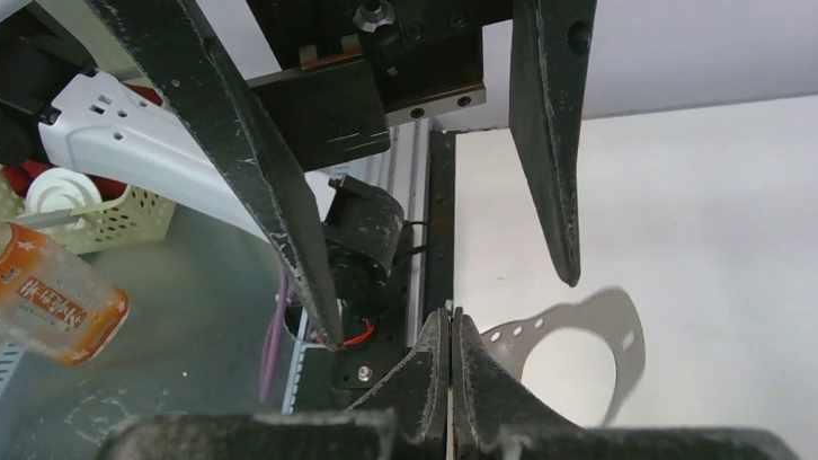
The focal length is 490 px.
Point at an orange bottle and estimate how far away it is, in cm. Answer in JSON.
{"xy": [49, 304], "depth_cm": 46.4}
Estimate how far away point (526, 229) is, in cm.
54.4
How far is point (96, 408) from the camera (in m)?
0.494
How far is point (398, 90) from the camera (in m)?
0.190
